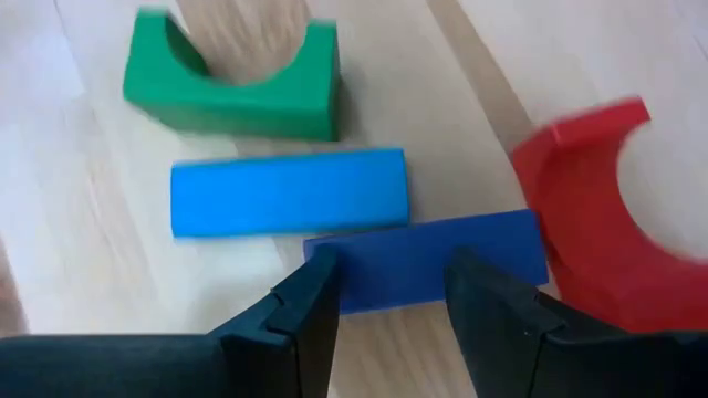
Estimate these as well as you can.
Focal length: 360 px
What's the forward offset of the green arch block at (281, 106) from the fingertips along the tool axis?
About 0.009m
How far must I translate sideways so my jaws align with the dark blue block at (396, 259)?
0.002m right
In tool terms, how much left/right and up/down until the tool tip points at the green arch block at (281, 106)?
0.032m left, 0.046m up
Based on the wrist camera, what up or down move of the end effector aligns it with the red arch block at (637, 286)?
0.003m down
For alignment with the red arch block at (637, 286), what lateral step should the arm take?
0.072m right
